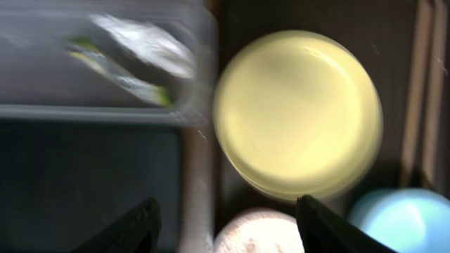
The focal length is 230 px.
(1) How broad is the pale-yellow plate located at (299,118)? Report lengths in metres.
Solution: approximately 0.184m
